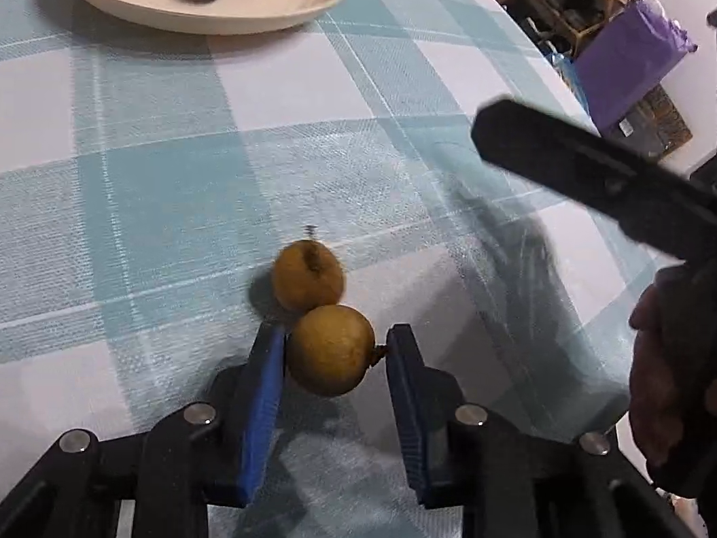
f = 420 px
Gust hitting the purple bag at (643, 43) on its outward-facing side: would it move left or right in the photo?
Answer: left
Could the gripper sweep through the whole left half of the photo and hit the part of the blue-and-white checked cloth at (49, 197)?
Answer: yes
